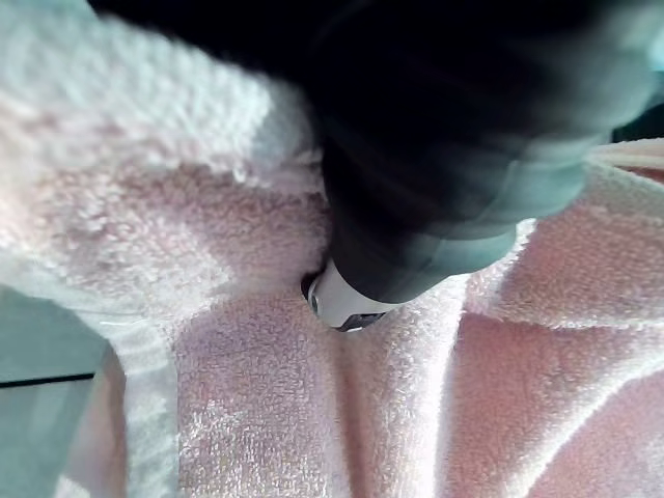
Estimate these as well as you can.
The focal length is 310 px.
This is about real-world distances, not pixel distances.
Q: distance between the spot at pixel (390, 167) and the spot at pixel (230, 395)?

9.8cm

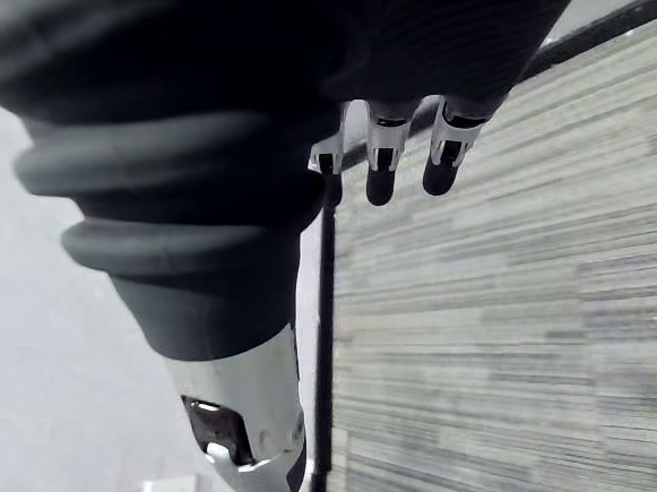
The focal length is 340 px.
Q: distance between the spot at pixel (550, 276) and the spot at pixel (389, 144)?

53.1cm

